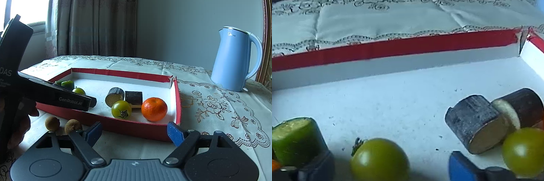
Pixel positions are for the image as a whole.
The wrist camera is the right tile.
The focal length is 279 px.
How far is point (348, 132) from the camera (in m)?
0.212
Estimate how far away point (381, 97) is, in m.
0.248
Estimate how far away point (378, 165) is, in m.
0.144
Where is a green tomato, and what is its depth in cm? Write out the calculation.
Pixel: (380, 166)
Endpoints: (350, 167), (409, 165)
Apparent size = √((409 − 350)² + (167 − 165)²) = 59 px
Physical size ≈ 3.3 cm
Depth = focal length × physical size / apparent size = 279 × 3.3 / 59 = 15.6 cm
